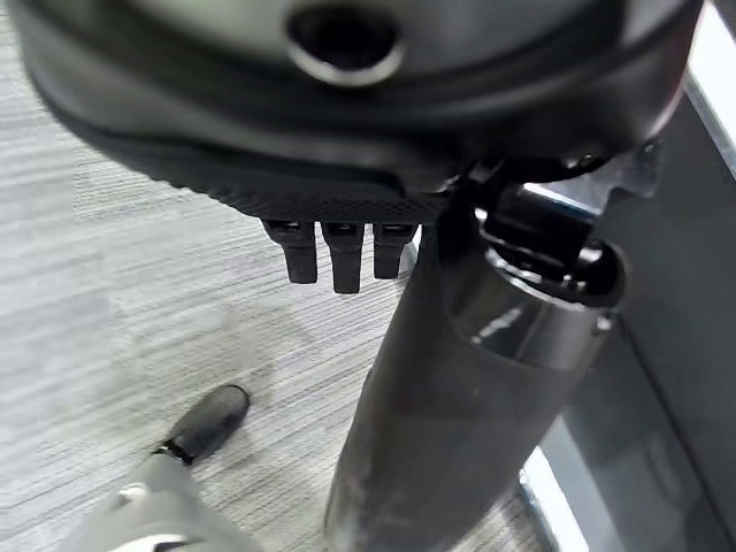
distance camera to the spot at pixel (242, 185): 3 inches.
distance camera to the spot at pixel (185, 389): 21 inches.
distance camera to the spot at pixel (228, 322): 23 inches.
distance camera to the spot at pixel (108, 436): 19 inches.
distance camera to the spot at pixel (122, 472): 19 inches.
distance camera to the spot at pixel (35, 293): 20 inches.
